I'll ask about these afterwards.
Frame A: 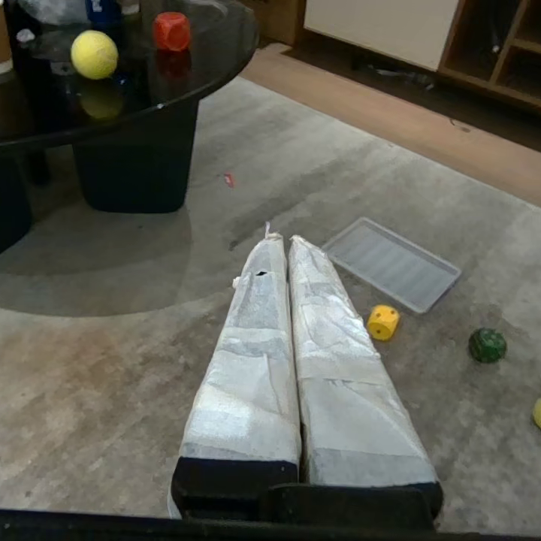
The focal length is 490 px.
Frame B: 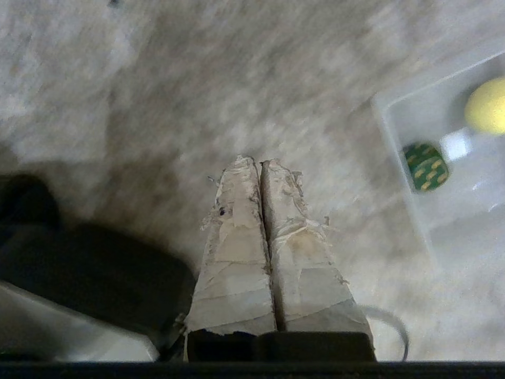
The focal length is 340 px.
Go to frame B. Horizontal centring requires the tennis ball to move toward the left.
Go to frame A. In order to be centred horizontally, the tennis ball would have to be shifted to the right.
